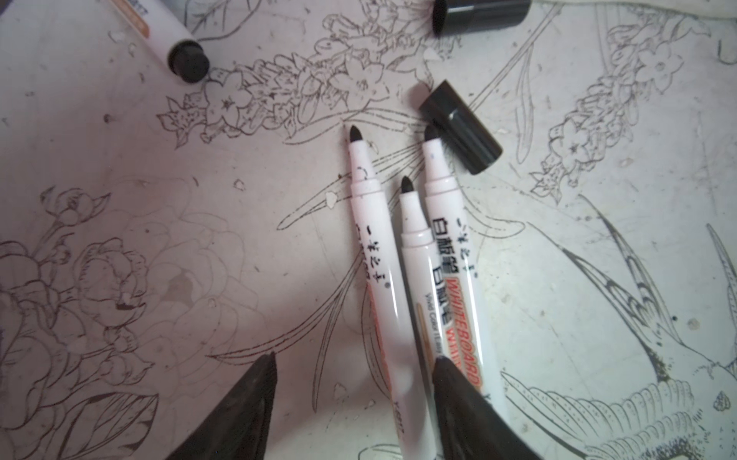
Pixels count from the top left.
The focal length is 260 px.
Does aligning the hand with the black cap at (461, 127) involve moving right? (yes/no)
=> yes
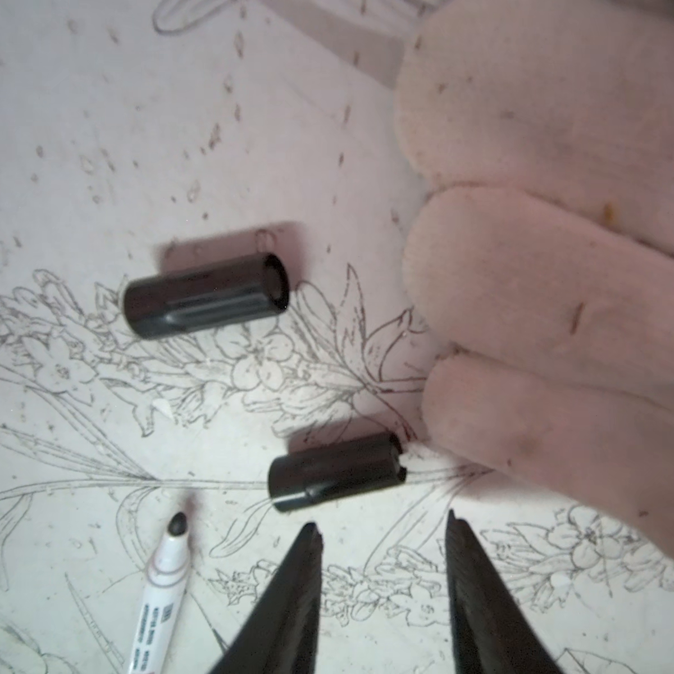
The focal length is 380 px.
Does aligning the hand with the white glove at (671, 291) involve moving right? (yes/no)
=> yes
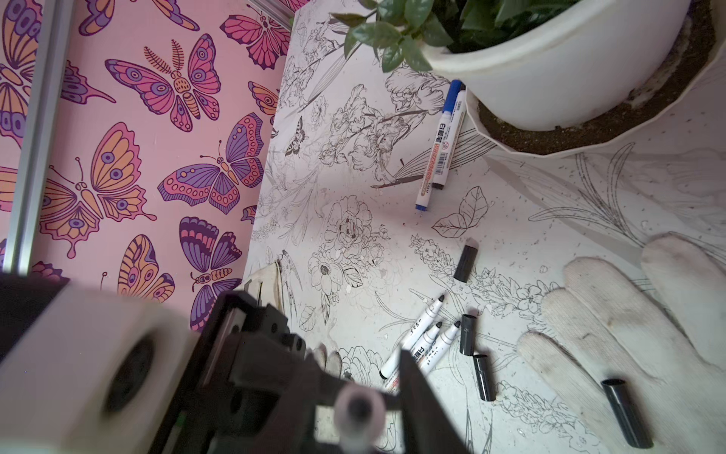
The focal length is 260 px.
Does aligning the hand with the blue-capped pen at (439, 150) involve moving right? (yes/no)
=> yes
